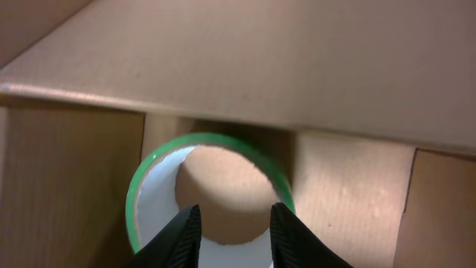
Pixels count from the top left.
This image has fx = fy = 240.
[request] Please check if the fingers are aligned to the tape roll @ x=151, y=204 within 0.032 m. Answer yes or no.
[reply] no
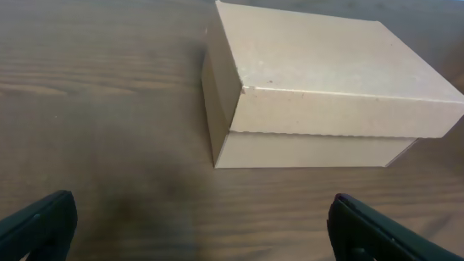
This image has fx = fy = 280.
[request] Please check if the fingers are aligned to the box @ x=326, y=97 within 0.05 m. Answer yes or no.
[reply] no
